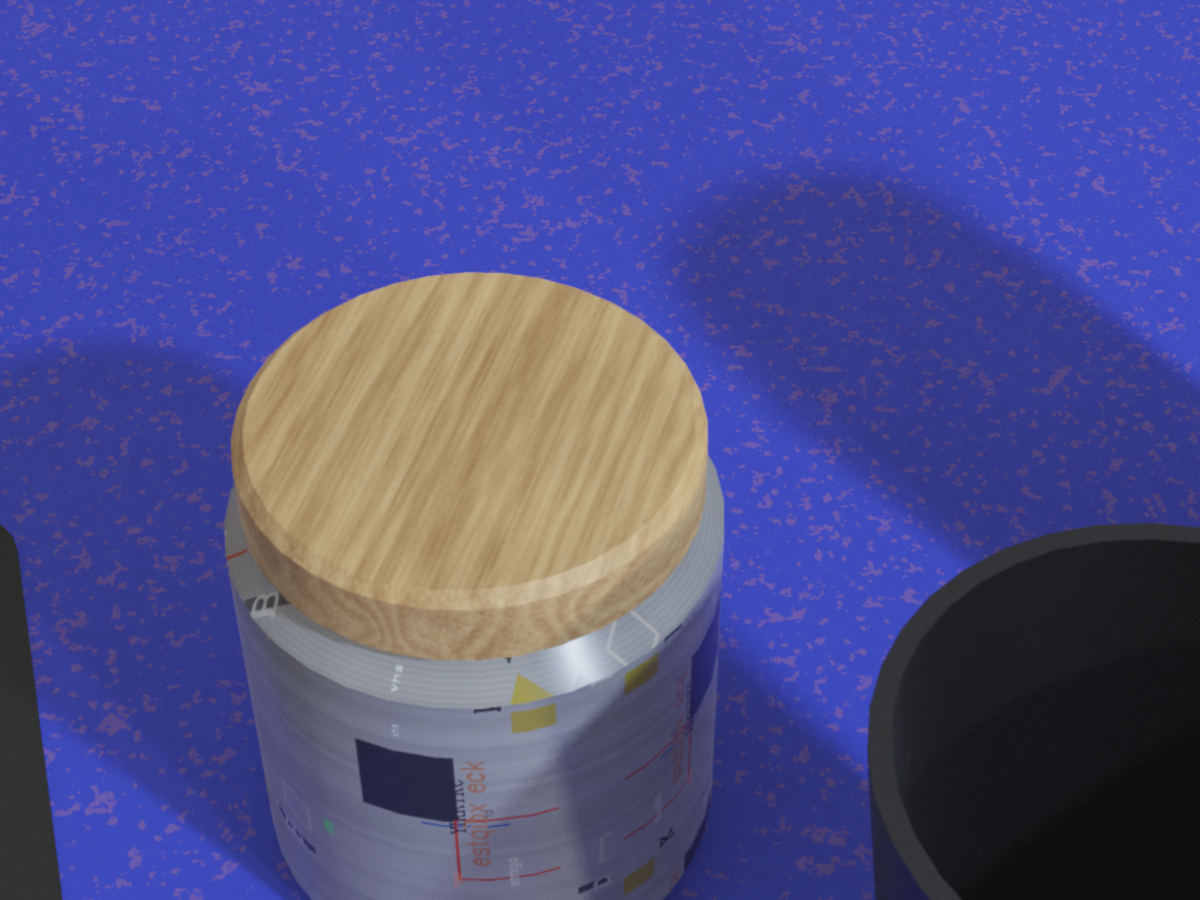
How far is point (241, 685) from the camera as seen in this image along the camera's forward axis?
43.4 centimetres

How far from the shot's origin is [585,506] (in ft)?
1.097

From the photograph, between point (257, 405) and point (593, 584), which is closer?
point (593, 584)

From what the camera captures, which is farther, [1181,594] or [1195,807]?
[1195,807]

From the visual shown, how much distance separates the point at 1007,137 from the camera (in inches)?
21.66

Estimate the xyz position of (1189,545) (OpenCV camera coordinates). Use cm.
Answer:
(7.9, 1.3, 31.2)

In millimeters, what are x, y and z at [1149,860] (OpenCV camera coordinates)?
(83, 62, 350)

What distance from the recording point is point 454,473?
339mm

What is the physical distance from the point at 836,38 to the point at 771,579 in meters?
0.182

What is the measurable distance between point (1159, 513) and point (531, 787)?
172mm

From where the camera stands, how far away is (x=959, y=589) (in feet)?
1.004

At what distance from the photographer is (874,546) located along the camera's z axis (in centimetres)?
45.8

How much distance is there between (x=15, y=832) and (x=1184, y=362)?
0.848ft

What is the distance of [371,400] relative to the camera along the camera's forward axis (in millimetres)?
350

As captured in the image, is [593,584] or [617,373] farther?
[617,373]

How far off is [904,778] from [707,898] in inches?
3.94

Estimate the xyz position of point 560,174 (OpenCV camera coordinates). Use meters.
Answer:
(-0.009, -0.064, 0.541)

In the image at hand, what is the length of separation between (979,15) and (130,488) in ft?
0.828

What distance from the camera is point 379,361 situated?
35.6 cm

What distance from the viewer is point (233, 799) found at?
416 mm

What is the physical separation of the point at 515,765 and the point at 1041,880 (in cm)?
8.3
